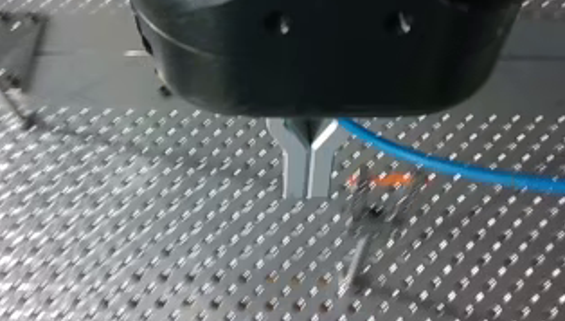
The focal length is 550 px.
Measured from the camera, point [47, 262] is 41.7 cm away.
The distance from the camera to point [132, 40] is 52.9 cm.
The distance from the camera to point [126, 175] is 45.3 cm.
